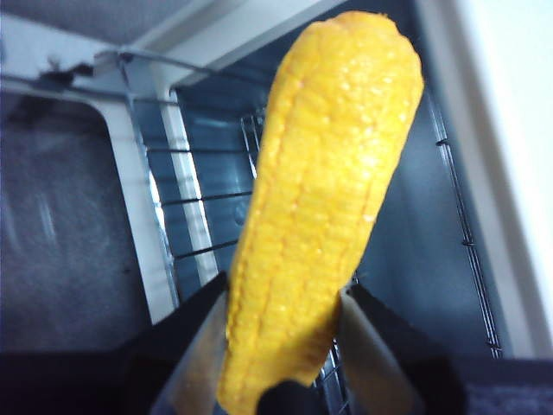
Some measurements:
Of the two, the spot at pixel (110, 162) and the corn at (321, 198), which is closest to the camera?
The corn at (321, 198)
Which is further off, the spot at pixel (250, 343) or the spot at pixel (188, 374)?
The spot at pixel (250, 343)
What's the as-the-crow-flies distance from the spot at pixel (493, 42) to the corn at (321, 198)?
91 millimetres
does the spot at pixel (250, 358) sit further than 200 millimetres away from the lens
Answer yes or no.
No
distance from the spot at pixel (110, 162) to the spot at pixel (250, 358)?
168 millimetres
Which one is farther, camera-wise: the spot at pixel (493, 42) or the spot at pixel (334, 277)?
The spot at pixel (493, 42)
